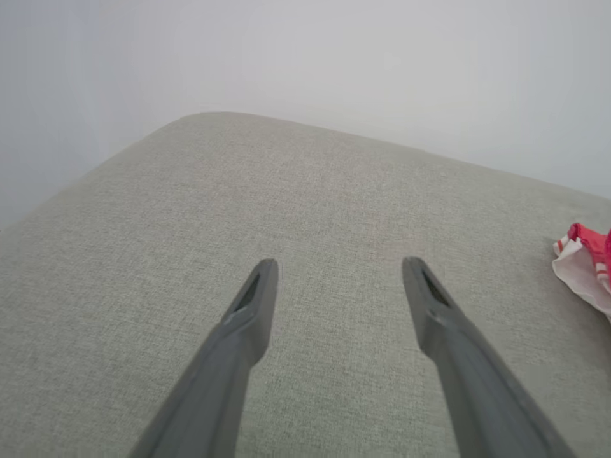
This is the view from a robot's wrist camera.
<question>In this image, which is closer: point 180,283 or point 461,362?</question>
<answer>Of the two, point 180,283 and point 461,362, the one nearest the camera is point 461,362.</answer>
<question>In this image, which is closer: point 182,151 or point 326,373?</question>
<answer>Of the two, point 182,151 and point 326,373, the one nearest the camera is point 326,373.</answer>
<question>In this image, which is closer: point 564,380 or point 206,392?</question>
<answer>Of the two, point 564,380 and point 206,392, the one nearest the camera is point 206,392.</answer>
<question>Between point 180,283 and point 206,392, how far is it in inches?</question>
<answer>The distance separating point 206,392 and point 180,283 is roughly 7.2 inches.</answer>
